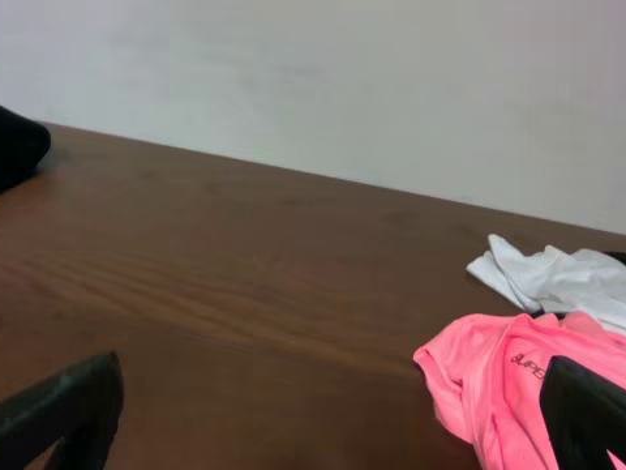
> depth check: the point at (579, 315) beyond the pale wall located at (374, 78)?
No
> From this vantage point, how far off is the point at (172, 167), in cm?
59.3 centimetres
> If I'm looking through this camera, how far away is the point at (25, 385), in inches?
11.1 inches
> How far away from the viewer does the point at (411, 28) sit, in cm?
51.0 centimetres
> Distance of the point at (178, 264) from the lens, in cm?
40.9 centimetres
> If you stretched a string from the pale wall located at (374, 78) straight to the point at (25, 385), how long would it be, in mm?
483 millimetres
